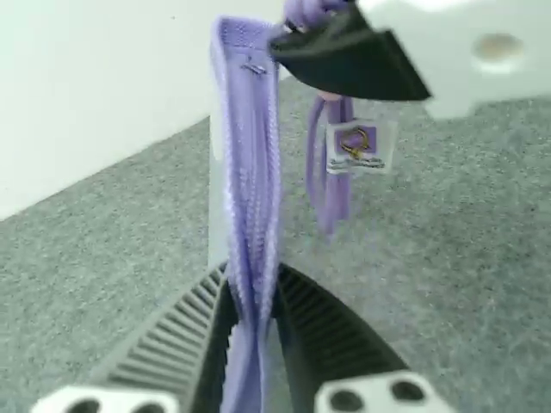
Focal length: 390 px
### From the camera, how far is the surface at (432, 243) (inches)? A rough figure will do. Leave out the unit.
12

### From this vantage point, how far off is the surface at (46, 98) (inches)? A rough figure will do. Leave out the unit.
16

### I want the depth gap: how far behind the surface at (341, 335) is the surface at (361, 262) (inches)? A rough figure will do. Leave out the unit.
8

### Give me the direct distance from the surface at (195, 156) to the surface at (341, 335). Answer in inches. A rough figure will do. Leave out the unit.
13

